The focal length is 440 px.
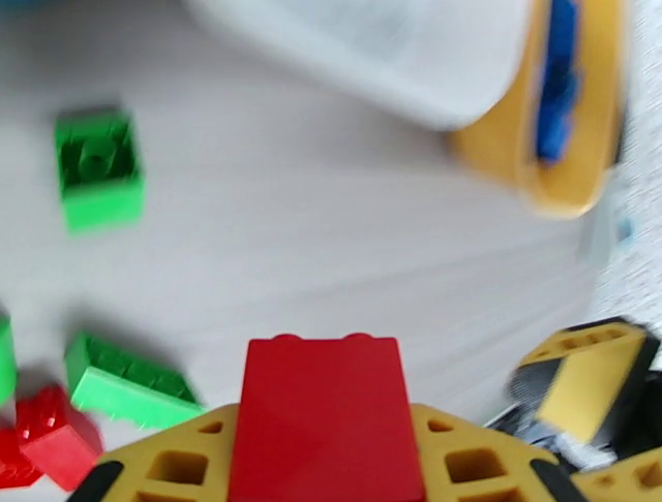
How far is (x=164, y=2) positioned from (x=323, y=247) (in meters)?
0.147

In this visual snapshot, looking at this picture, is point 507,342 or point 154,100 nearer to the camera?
point 154,100

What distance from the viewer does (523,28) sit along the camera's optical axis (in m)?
0.175

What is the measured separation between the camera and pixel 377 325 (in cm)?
28.4

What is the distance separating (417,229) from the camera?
27.7 centimetres

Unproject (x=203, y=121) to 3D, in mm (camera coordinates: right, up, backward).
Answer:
(-54, 54, -172)

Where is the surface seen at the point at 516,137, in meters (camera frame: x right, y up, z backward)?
(0.097, 0.057, -0.205)

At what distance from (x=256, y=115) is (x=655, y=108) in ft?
2.173

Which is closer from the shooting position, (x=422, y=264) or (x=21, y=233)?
(x=21, y=233)

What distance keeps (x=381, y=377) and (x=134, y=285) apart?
0.135m

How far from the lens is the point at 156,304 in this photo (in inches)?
7.32

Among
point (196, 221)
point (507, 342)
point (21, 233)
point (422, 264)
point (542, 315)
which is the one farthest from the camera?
point (542, 315)

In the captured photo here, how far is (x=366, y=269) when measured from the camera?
10.22 inches

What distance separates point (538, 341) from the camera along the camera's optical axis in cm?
49.4

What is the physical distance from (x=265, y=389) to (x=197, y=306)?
130 millimetres

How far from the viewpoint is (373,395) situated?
0.078m

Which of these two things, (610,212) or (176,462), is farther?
(610,212)

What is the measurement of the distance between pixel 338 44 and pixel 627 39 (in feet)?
1.801

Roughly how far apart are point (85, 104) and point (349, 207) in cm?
14.5

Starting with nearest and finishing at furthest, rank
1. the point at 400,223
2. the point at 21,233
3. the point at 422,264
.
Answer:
the point at 21,233
the point at 400,223
the point at 422,264

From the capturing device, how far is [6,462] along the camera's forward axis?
0.425 feet

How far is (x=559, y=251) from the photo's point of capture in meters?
0.447

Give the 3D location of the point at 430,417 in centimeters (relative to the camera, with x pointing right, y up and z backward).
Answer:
(2.1, -3.4, -8.3)
